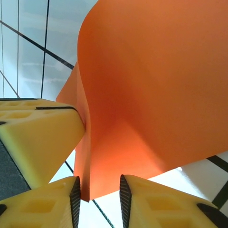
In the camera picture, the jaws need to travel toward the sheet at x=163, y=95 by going up.
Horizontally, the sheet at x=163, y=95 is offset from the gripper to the right.
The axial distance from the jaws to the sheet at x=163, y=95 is 1 inch.
